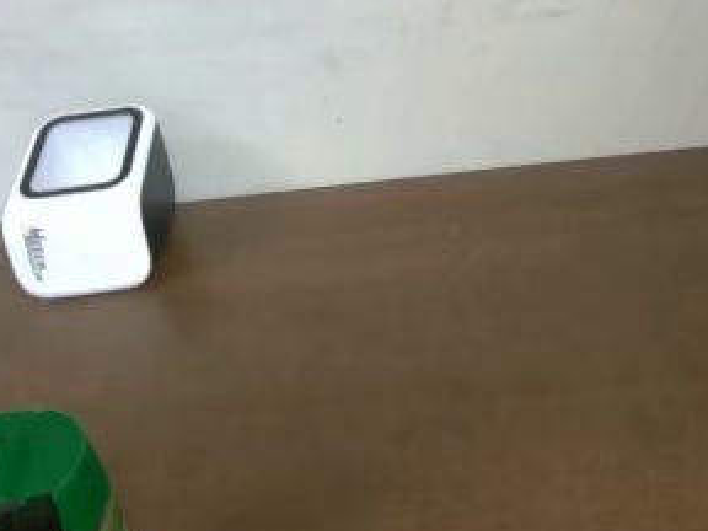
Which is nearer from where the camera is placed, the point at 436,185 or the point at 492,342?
the point at 492,342

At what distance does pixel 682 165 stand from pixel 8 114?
516 millimetres

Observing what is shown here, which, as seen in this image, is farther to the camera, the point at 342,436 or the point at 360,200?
the point at 360,200

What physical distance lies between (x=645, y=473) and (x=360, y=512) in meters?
0.120

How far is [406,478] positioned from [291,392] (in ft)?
0.303

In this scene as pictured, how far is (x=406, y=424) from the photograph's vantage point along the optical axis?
1.240 ft

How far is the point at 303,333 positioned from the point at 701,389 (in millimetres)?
218

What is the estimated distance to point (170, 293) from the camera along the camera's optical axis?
1.748 ft

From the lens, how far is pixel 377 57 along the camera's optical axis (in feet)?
1.935

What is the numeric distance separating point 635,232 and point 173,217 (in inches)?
13.79

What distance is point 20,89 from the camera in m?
0.630

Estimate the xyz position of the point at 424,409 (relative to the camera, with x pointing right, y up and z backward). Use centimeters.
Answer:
(3.5, -6.9, -38.5)

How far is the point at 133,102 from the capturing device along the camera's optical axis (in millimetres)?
627

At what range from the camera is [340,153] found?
2.071 ft

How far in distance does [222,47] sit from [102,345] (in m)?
0.240

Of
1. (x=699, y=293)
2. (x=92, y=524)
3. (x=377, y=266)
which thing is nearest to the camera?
(x=92, y=524)

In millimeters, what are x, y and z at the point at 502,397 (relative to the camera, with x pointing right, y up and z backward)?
(73, -64, -383)

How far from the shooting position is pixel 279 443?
38.2 centimetres

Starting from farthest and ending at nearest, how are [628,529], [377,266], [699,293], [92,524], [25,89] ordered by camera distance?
[25,89] → [377,266] → [699,293] → [628,529] → [92,524]

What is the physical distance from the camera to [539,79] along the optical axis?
585 mm

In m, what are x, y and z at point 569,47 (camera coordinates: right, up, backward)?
(0.158, 0.160, -0.571)

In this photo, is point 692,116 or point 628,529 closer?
point 628,529

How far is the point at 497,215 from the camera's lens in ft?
1.816
